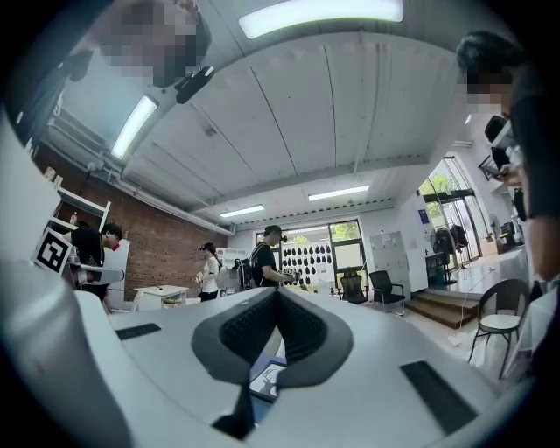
Pick the nearer of point (211, 168) and point (245, 189).
(A) point (211, 168)
(B) point (245, 189)

(A) point (211, 168)

Say how far point (211, 168) is from point (231, 188).
(A) 2.3 feet
(B) 1.6 feet

(A) 2.3 feet

From where the camera is, is point (282, 185) the more distant one compared to point (387, 220)?
(A) No
(B) Yes

(A) No

how about point (188, 282), is it farther than 4 feet from the camera
(A) No
(B) Yes

(B) Yes

